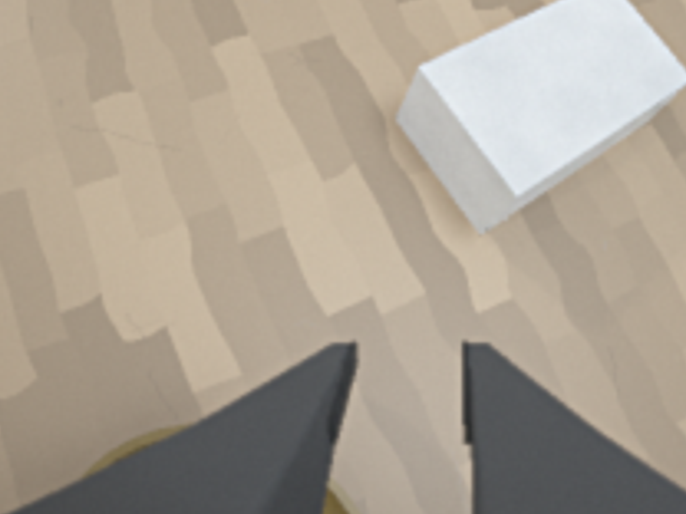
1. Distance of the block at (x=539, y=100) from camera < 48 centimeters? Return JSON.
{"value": true}
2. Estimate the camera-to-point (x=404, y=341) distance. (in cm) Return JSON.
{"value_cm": 24.6}
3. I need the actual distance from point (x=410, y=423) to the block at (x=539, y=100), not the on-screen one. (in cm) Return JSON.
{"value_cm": 12.2}
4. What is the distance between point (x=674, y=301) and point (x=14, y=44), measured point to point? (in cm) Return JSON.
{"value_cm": 28.8}
